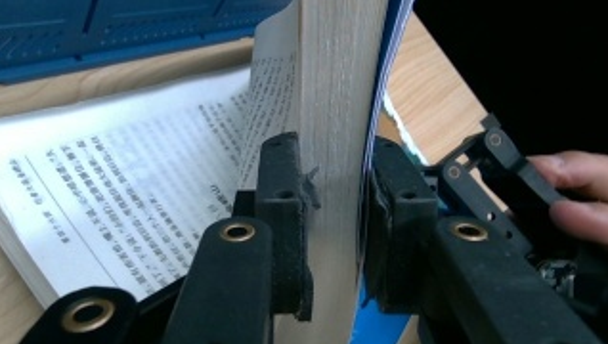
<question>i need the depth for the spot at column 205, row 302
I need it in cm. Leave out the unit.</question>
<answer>6.0</answer>
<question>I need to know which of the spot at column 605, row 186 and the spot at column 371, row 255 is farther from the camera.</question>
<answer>spot at column 605, row 186</answer>
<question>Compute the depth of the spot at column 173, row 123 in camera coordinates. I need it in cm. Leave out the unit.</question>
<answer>21.3</answer>
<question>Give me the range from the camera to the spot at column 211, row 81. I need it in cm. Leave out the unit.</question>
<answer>24.4</answer>
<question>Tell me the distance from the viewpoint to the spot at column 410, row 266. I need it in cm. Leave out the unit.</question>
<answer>8.4</answer>
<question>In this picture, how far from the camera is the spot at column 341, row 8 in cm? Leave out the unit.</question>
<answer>8.4</answer>
